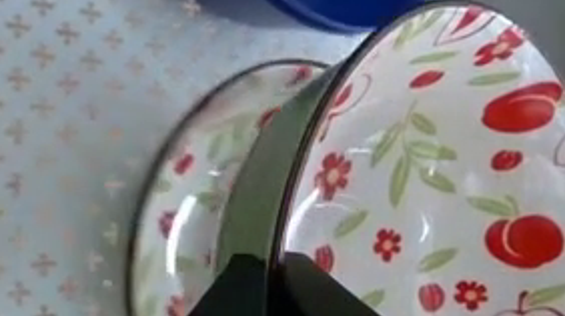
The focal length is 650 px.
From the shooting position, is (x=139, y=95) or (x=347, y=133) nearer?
(x=347, y=133)

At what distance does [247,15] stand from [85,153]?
0.233 ft

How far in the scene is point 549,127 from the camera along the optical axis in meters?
0.170

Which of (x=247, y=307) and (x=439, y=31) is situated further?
(x=439, y=31)

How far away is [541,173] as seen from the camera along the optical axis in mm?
178

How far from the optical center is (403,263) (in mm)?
184

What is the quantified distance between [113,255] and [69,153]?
3.6cm

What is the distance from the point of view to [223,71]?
0.793ft

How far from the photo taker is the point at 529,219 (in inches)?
7.15

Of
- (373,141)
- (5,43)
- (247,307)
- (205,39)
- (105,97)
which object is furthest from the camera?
(205,39)

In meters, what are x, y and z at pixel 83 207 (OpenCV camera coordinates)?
(-0.063, 0.016, 0.200)

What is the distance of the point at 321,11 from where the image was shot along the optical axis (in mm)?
245

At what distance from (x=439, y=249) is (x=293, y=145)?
85 mm

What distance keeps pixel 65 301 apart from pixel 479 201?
0.125 meters

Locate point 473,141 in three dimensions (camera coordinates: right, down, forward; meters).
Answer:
(0.049, -0.004, 0.174)

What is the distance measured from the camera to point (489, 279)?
18.3 centimetres

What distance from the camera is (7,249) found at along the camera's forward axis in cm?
18.2

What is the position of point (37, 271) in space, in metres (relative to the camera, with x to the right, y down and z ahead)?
(-0.074, 0.034, 0.188)

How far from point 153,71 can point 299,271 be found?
14.2 cm

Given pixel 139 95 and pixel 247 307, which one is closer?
pixel 247 307

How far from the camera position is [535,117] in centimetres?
16.9

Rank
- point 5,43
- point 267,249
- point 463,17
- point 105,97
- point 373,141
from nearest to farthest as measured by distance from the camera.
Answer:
point 267,249
point 463,17
point 373,141
point 5,43
point 105,97
